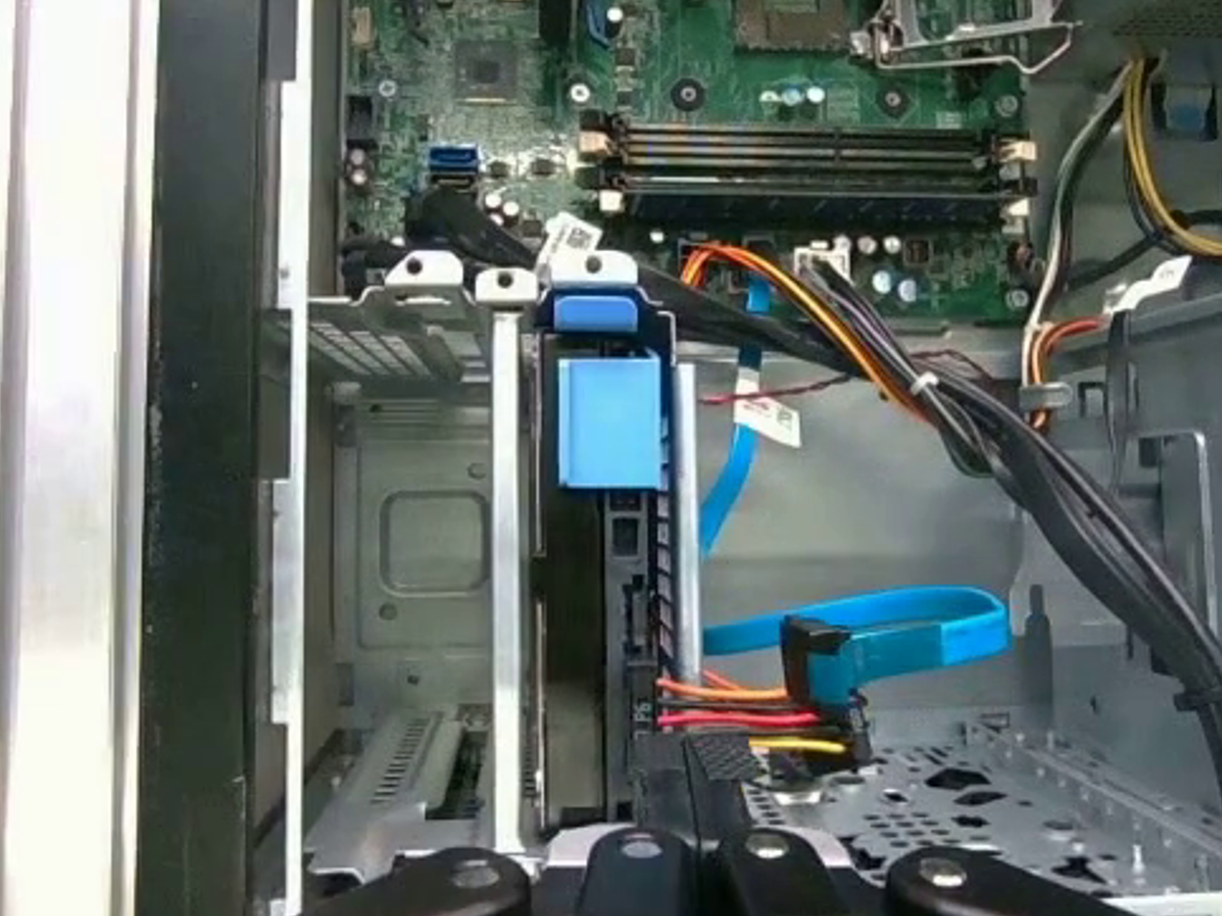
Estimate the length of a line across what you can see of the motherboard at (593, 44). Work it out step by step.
Actual span ≈ 24.4 cm
Edge pixels: (347, 41), (1045, 50)
Span in the image = √((1045 - 347)² + (50 - 41)²) = 698 px
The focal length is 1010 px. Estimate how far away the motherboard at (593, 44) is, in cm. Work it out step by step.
Distance from the camera = focal length · actual span / span in the image = 1010 · 24.4 / 698 = 35.3 cm
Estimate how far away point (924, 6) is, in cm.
36.6
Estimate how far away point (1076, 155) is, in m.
0.359
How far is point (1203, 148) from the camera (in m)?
0.383
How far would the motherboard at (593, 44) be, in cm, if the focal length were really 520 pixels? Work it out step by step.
Distance from the camera = focal length · actual span / span in the image = 520 · 24.4 / 698 = 18.2 cm
